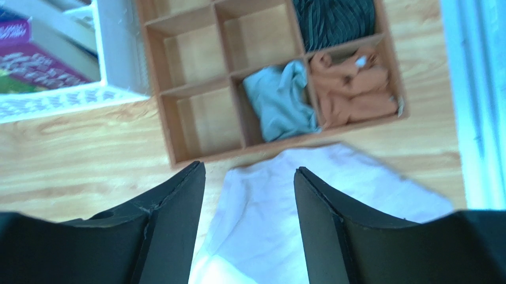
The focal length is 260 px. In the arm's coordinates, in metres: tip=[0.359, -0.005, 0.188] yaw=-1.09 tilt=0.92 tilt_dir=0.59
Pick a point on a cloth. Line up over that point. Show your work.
Cloth: pixel (274, 86)
Going straight down, the gripper lands at: (270, 159)
Gap right in the picture ≈ 0.008 m
Gap up in the picture ≈ 0.083 m
Picture right, in the arm's axes = (cos(yaw), sin(yaw)) = (cos(-1.09), sin(-1.09)) = (0.462, -0.887)
Picture up, in the arm's axes = (-sin(yaw), cos(yaw)) = (0.887, 0.462)
Move = gap right × picture right + gap up × picture up = 0.008 × (0.462, -0.887) + 0.083 × (0.887, 0.462) = (0.077, 0.031) m
Goal = tip + move = (0.359, -0.005) + (0.077, 0.031) = (0.436, 0.026) m
Distance to move = √(0.077² + 0.031²) = 0.083 m
Lined up before the move (within 0.02 m)? 0.083 ≥ 0.02, so no
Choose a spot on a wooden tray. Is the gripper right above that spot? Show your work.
Wooden tray: pixel (215, 40)
Going straight down, the gripper lands at: (270, 159)
Gap right in the picture ≈ -0.070 m
Gap up in the picture ≈ 0.155 m
Picture right, in the arm's axes = (cos(yaw), sin(yaw)) = (cos(-1.09), sin(-1.09)) = (0.462, -0.887)
Picture up, in the arm's axes = (-sin(yaw), cos(yaw)) = (0.887, 0.462)
Move = gap right × picture right + gap up × picture up = -0.070 × (0.462, -0.887) + 0.155 × (0.887, 0.462) = (0.105, 0.134) m
Goal = tip + move = (0.359, -0.005) + (0.105, 0.134) = (0.464, 0.129) m
Distance to move = √(0.105² + 0.134²) = 0.170 m
Lined up (within 0.02 m)? 0.170 ≥ 0.02, so no
